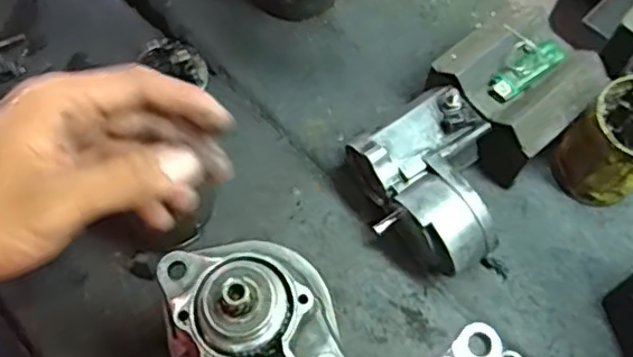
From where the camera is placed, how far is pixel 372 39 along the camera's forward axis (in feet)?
2.266

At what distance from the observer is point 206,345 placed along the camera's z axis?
1.294ft

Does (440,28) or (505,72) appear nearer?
(505,72)

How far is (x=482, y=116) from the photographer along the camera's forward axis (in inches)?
22.06

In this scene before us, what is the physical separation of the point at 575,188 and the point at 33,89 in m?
0.466

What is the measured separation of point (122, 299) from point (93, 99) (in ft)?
1.048

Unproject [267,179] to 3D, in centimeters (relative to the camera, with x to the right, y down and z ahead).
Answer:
(-4.7, 0.0, 63.9)

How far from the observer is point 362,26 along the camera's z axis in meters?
0.695

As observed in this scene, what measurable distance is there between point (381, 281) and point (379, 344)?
54 millimetres

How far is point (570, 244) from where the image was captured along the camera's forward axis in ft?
1.991

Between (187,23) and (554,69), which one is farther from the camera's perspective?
(187,23)

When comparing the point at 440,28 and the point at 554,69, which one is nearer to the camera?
the point at 554,69

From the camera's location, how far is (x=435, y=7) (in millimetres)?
705

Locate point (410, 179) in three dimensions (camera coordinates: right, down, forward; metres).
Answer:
(0.078, 0.000, 0.550)

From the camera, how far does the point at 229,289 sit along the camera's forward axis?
1.211ft

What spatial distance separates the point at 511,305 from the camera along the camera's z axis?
0.579 metres

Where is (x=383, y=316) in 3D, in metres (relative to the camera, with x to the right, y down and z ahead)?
(0.057, 0.115, 0.574)

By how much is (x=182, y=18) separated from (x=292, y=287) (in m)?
0.393

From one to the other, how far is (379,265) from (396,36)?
250mm

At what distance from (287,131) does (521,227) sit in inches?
9.31

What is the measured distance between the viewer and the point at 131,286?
23.44 inches

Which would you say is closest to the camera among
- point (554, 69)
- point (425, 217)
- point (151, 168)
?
point (151, 168)

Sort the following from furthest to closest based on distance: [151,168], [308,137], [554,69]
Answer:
[308,137]
[554,69]
[151,168]
